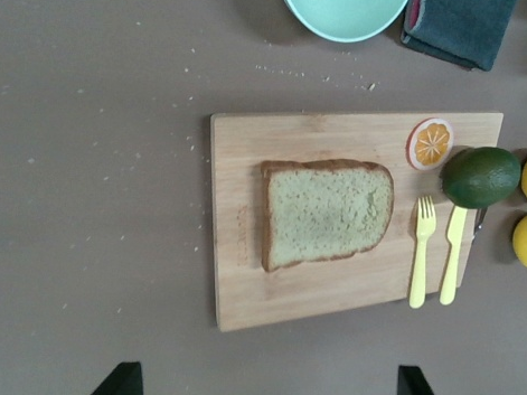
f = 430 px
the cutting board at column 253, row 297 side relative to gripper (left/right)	Left.
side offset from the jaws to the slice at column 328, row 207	Right: 40mm.
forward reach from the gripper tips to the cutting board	307mm.
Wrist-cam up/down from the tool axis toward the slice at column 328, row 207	Up.
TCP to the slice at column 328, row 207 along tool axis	280mm.
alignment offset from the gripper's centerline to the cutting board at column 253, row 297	Left: 40mm, then down: 63mm.
